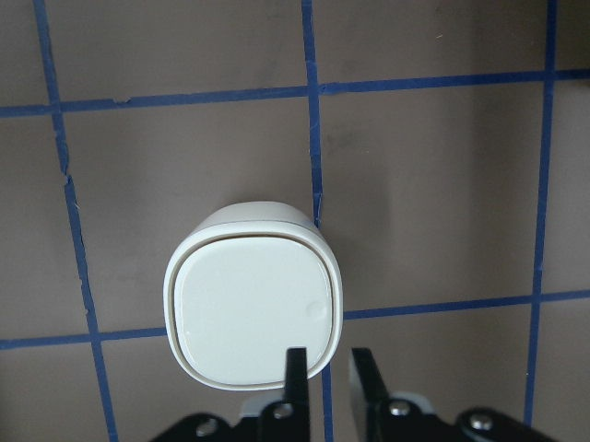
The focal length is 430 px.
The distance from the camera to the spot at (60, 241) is 42 cm.
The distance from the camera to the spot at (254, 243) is 30 cm.
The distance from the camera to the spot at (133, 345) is 45 cm.
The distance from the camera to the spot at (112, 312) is 44 cm.
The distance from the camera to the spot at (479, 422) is 10 cm.
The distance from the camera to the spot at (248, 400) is 45 cm.
